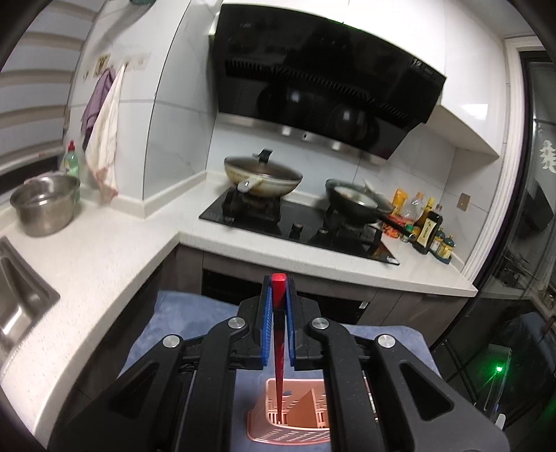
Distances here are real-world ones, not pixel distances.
What distance is there between the point at (418, 214) and the point at (179, 255)? Roughly is fine.
=> Approximately 119 cm
Report the depth value at the point at (402, 146). Roughly is fine.
=> Approximately 100 cm
Report the depth value at the point at (163, 298). Roughly is fine.
=> Approximately 41 cm
How far does the point at (383, 106) lie from the point of view of this shot? Roughly is fine.
=> Approximately 71 cm
